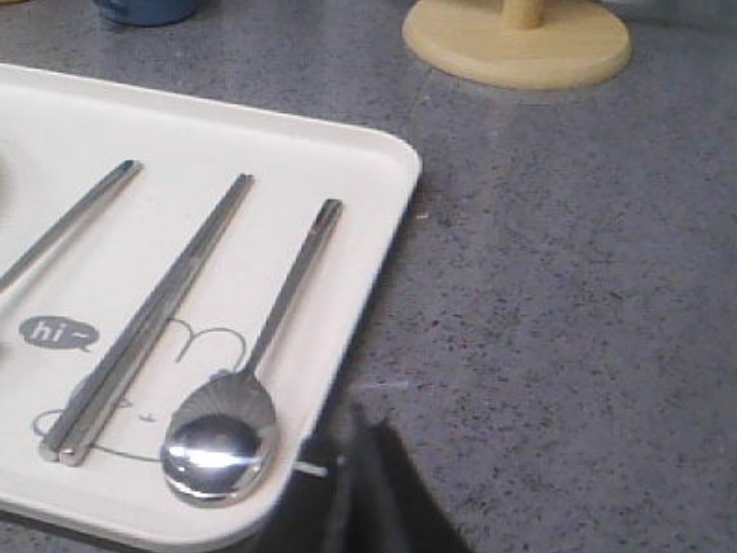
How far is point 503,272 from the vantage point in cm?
40.6

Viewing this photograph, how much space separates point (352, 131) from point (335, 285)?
0.371ft

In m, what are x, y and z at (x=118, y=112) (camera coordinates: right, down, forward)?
(-0.136, -0.089, 0.491)

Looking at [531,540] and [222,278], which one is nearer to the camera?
[531,540]

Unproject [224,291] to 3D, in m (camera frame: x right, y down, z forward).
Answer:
(-0.060, 0.006, 0.382)

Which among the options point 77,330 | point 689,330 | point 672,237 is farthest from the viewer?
point 672,237

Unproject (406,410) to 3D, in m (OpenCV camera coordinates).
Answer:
(0.014, 0.049, 0.338)

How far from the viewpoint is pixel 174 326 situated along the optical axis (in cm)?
36.3

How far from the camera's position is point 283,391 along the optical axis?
340mm

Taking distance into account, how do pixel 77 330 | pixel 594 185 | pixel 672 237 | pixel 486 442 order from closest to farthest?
pixel 486 442 < pixel 77 330 < pixel 672 237 < pixel 594 185

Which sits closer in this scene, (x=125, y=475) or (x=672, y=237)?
(x=125, y=475)

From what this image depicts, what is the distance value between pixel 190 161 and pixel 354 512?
384 mm

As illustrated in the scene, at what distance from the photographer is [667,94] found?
21.82 inches

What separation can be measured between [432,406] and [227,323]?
0.09 m

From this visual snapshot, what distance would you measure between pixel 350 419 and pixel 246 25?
35.0 centimetres

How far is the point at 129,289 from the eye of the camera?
37.9 cm

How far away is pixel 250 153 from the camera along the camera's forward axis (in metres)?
0.47

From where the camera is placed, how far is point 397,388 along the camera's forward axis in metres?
0.35

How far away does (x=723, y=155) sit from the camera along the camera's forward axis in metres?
0.50

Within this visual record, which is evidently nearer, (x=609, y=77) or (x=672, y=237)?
(x=672, y=237)

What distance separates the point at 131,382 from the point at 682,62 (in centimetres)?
42.1

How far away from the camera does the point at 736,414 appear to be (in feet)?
1.14

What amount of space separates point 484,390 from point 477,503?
5.3 centimetres
